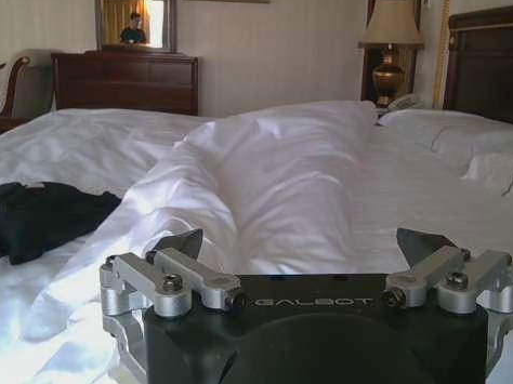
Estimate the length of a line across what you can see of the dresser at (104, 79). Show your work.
Actual size ≈ 113.8 cm
Endpoints: (54, 77), (197, 84)
Size in the image = √((197 − 54)² + (84 − 77)²) = 143 px
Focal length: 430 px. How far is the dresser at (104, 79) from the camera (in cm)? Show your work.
Distance from the camera = focal length × actual size / size in the image = 430 × 113.8 / 143 = 342.2 cm
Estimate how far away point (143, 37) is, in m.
3.847
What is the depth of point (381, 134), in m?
2.065
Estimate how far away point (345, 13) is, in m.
4.017
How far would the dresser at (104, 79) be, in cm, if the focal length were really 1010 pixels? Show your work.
Distance from the camera = focal length × actual size / size in the image = 1010 × 113.8 / 143 = 803.8 cm
